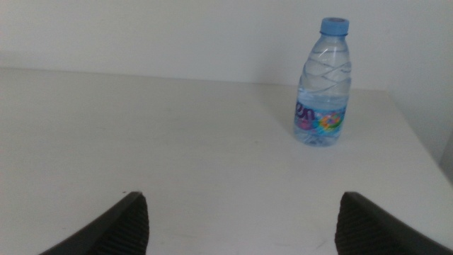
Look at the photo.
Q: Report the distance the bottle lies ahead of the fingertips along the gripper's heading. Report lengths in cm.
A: ~28.3cm
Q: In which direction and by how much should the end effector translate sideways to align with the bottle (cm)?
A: right by 11.3cm
